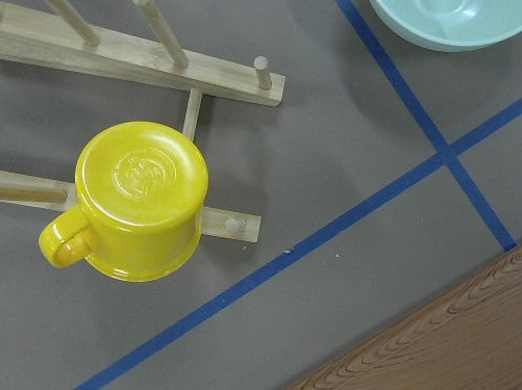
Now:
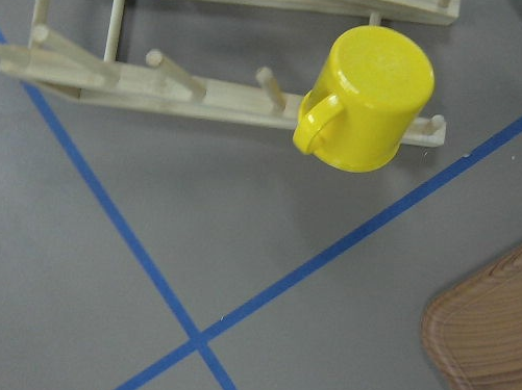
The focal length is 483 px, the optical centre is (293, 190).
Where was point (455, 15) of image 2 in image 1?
[278, 97]
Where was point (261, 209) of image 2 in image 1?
[56, 303]
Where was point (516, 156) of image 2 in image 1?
[341, 254]
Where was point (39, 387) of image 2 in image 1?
out of view
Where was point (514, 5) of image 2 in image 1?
[347, 89]
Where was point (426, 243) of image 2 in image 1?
[239, 349]
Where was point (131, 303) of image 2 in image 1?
out of view
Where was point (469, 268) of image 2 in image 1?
[284, 379]
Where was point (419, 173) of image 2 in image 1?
[236, 268]
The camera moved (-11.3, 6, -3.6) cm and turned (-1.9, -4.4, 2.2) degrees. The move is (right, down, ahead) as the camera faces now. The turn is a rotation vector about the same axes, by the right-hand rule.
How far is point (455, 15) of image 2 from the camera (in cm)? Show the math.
Match in image 1: (278, 97)
Lens distortion: small
Without the rotation = (278, 97) rotated by (1.9, 4.4, -2.2) degrees = (311, 80)
Disparity in x = 311 - 455 = -144 px
Pixels from centre = 311 - 293 = 18 px
Depth = (focal length · move right - pixels from centre · move ahead) / disparity = (483 · (-11.3) - 18 · (-3.6)) / (-144) = (-5457.9 - (-64.8)) / (-144) = -5393.1 / (-144) = 37.5 cm
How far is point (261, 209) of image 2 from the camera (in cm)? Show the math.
Match in image 1: (56, 303)
Lens distortion: small
Without the rotation = (56, 303) rotated by (1.9, 4.4, -2.2) degrees = (106, 291)
Disparity in x = 106 - 261 = -155 px
Pixels from centre = 106 - 293 = -187 px
Depth = (focal length · move right - pixels from centre · move ahead) / disparity = (483 · (-11.3) - (-187) · (-3.6)) / (-155) = (-5457.9 - 673.2) / (-155) = -6131.1 / (-155) = 39.6 cm
